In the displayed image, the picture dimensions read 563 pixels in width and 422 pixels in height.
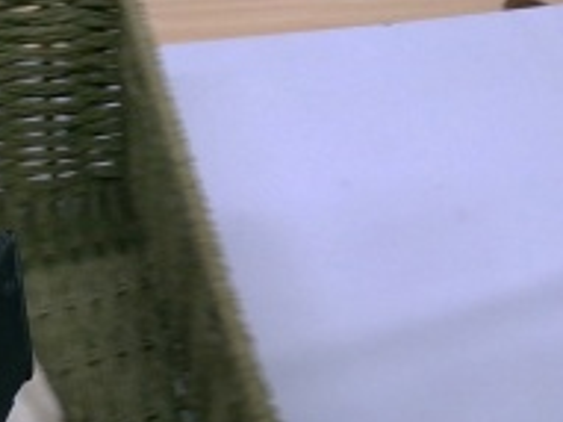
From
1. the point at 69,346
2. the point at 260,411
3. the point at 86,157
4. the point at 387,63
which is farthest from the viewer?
the point at 387,63

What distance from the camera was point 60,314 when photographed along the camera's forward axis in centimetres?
25.9

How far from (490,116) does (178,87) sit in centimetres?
18.5

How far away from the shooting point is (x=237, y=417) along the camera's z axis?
0.157 meters

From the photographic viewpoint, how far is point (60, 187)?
287mm

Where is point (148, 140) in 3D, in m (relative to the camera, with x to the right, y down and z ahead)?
(-0.042, -0.022, 0.206)

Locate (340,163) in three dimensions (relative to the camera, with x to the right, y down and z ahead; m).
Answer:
(0.031, -0.025, 0.342)

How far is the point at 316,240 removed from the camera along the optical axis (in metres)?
0.311

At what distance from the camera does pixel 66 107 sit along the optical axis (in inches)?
9.88

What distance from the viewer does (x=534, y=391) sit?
288 millimetres

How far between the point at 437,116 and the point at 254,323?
175 millimetres

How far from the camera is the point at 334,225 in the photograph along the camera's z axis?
31.8 cm

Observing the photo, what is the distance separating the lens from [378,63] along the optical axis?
392 millimetres

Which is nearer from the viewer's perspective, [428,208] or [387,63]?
[428,208]

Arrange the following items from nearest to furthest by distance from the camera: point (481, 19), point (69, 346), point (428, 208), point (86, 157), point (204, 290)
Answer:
point (204, 290) → point (69, 346) → point (86, 157) → point (428, 208) → point (481, 19)

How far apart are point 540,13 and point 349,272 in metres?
0.271

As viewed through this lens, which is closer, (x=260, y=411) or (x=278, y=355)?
(x=260, y=411)

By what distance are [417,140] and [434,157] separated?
0.015 meters

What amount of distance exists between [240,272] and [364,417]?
0.084 meters

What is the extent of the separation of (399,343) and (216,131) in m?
0.143

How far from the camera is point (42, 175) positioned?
0.280m

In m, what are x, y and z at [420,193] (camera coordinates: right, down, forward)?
(0.074, -0.009, 0.341)

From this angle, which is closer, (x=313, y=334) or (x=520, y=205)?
(x=313, y=334)
